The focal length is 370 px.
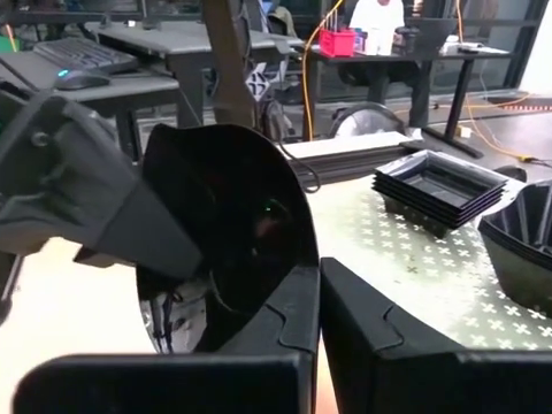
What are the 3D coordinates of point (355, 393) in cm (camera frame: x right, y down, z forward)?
(1.5, 3.5, 6.9)

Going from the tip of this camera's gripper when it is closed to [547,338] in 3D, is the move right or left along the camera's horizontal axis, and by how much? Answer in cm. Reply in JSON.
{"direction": "right", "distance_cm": 10.8}

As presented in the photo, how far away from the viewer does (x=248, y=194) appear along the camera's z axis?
5.07 inches

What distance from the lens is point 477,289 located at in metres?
0.189

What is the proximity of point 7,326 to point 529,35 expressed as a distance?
5.722 meters

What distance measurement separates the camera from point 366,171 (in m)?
0.659

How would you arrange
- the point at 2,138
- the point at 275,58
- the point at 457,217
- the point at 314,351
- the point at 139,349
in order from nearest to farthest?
the point at 314,351
the point at 2,138
the point at 457,217
the point at 139,349
the point at 275,58

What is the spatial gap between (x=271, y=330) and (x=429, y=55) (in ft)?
9.669

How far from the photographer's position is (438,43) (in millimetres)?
2613

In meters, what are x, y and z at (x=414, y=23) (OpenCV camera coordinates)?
(0.945, -1.251, 2.503)

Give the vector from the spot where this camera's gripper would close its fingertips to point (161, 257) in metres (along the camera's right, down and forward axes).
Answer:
(-0.053, -0.001, 0.020)

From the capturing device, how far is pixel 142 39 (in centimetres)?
102.4

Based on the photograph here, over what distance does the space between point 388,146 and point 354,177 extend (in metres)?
0.139

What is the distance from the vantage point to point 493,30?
4403 millimetres

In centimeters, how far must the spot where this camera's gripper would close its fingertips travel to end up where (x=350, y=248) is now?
11.1

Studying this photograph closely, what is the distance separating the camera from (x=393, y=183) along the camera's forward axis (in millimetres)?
234

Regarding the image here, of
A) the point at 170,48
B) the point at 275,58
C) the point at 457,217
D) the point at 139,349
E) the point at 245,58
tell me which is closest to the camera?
the point at 457,217

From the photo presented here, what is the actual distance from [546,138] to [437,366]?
416.0 cm

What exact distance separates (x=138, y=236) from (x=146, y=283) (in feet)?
0.080

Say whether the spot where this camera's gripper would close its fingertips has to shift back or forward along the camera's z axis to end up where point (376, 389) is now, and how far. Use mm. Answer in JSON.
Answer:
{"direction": "back", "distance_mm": 51}

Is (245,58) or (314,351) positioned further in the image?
(245,58)

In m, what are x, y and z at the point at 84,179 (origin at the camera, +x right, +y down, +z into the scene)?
(-0.061, -0.009, 0.120)

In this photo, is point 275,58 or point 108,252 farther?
point 275,58

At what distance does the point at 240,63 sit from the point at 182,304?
362mm

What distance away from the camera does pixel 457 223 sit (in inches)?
8.20

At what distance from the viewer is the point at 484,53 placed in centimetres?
267.8

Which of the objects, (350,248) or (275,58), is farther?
(275,58)
